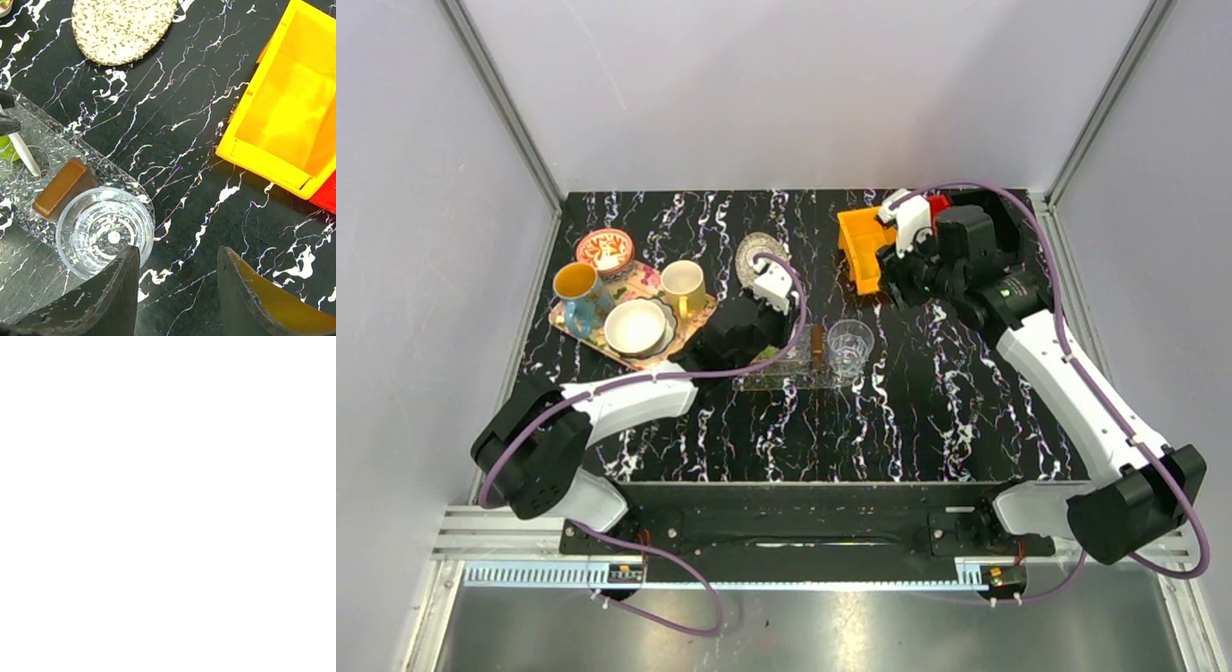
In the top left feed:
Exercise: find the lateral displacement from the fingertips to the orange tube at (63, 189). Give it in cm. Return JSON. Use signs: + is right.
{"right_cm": -11}
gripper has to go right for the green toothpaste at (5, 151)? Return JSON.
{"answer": false}
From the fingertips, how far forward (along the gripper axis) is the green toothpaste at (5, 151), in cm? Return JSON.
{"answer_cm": 18}
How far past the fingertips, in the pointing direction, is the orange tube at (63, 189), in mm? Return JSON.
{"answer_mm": 135}
